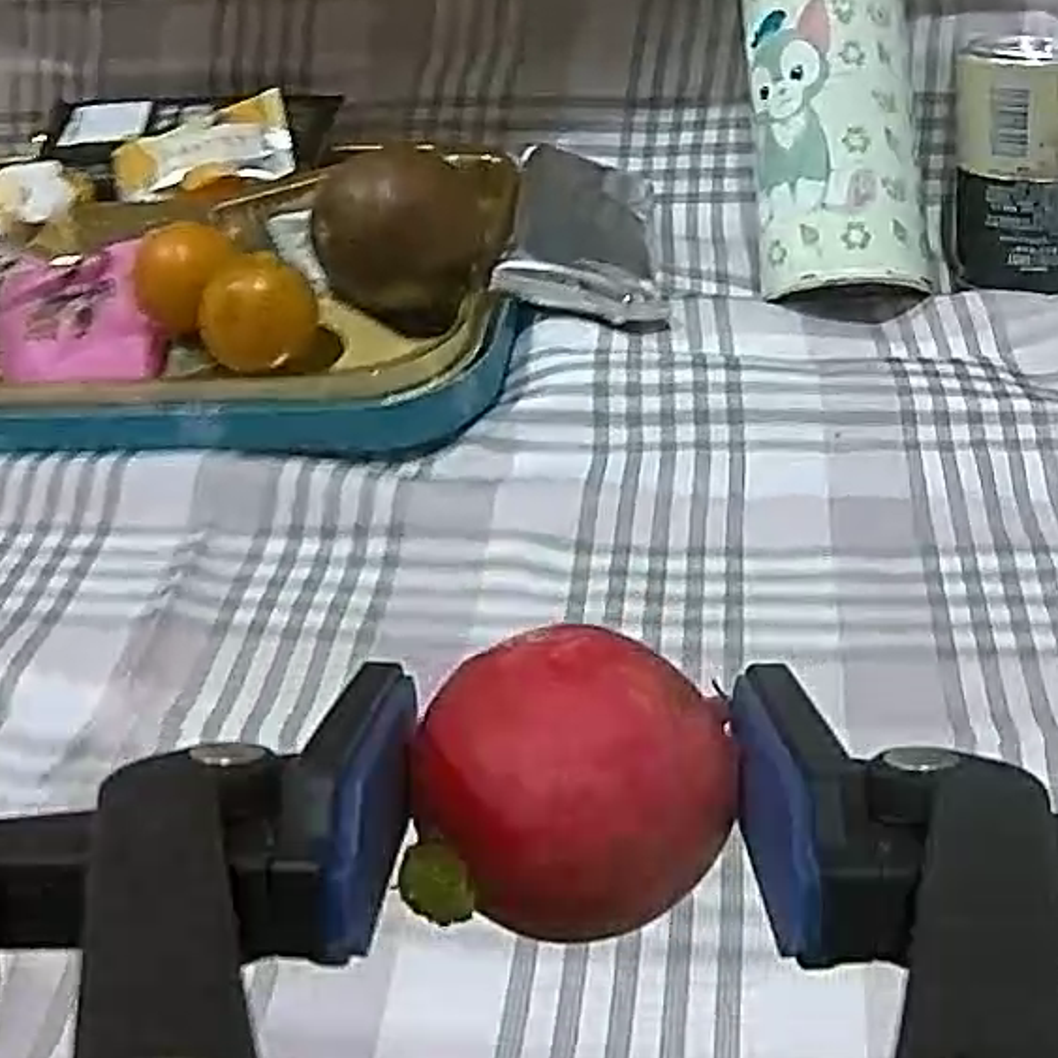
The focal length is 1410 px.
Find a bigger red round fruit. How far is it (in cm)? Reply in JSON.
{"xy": [574, 778], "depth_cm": 12.0}
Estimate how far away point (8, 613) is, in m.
0.388
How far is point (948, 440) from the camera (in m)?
0.439
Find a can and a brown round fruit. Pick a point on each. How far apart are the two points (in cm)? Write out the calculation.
Can: pixel (1034, 100), depth ≈ 49.9 cm
Brown round fruit: pixel (397, 218), depth ≈ 47.9 cm
Gap across the image ≈ 23.6 cm
Depth gap = 49.9 - 47.9 = 2.0 cm
Distance = √(gap across the image² + depth gap²) = √(23.6² + 2.0²) = 23.7 cm
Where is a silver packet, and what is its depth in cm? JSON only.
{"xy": [585, 218], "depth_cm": 54.8}
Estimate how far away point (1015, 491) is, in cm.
41.4
